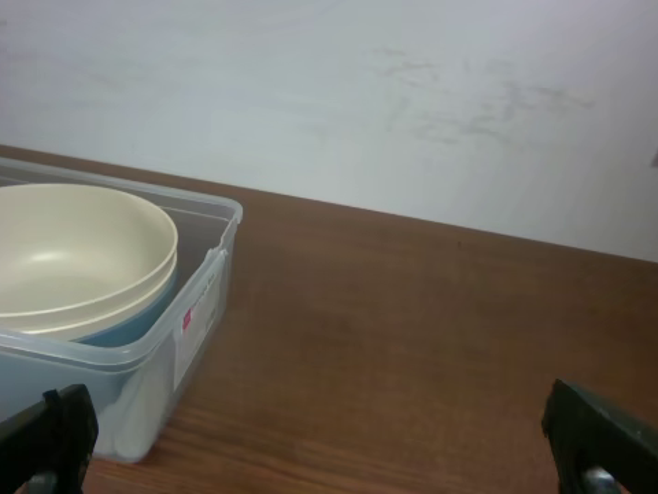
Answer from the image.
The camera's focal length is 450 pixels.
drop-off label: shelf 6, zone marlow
Tell me: the spot at pixel column 225, row 328 or the spot at pixel column 617, row 443, which is nearer the camera? Answer: Going with the spot at pixel column 617, row 443.
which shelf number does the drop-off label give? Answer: shelf 6
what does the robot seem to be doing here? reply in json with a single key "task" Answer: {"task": "picking up or putting away stacked bowls in a plastic bin"}
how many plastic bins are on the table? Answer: just one
Please give distance of the spot at pixel column 213, row 294 from the bowl at pixel column 26, row 254. Give it in millimeters. Answer: My estimate is 162 mm.
How far does the bowl at pixel column 26, row 254 lie from the point of view of this shot? Give it in millimeters. Answer: Close to 341 mm.
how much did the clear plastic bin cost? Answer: can't tell from the photo
how far away is the spot at pixel column 213, row 294 from the camera in this shot
Give it in millimeters. Answer: The spot at pixel column 213, row 294 sits about 314 mm away.
